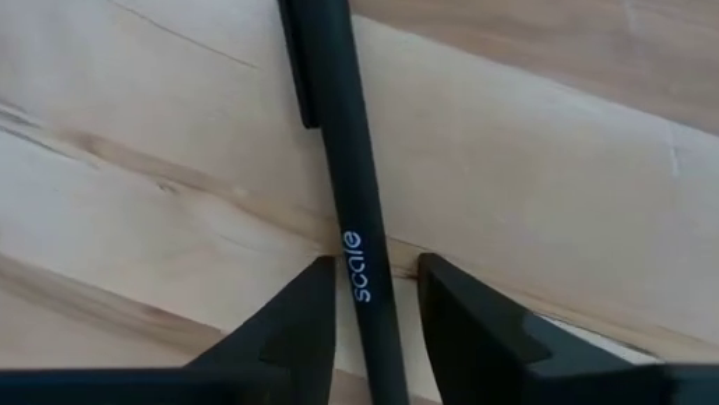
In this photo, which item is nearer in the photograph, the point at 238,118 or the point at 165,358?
the point at 238,118

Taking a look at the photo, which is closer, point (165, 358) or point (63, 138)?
point (63, 138)

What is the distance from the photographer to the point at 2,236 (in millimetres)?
117

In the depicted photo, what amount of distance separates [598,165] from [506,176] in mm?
20

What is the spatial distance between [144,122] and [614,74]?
103 millimetres

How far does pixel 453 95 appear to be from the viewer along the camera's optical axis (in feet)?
0.319

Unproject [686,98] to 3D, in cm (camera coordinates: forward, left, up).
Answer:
(9.5, -6.8, 2.2)

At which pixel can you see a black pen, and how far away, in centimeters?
(353, 210), 10.0 centimeters

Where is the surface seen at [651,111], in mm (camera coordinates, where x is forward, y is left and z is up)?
(97, -61, 19)

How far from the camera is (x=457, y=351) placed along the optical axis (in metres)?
0.082

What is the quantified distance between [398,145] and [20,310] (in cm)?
12.0

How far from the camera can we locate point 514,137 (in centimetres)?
10.0

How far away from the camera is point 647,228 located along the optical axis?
107mm

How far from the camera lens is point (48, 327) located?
13.0 centimetres

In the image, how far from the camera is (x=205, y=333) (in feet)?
0.416

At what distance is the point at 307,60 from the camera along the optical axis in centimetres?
9.0

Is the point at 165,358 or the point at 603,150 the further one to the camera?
the point at 165,358

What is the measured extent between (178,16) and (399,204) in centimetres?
6.4
